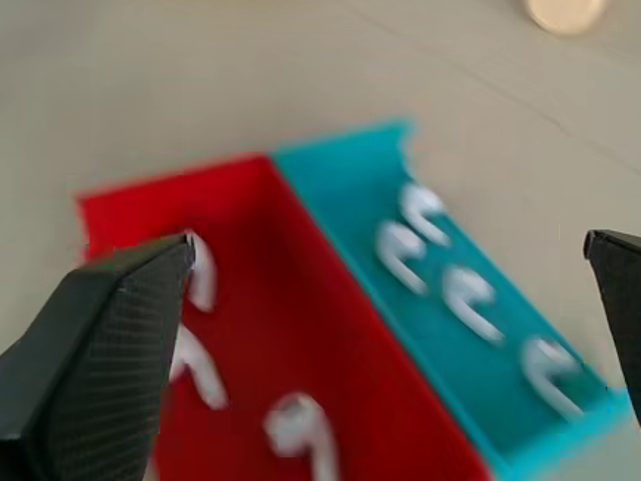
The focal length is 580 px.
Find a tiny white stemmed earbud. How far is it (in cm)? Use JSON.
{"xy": [299, 428], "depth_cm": 19.1}
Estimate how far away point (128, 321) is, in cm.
7.4
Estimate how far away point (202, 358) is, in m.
0.209
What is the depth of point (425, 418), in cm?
17.7
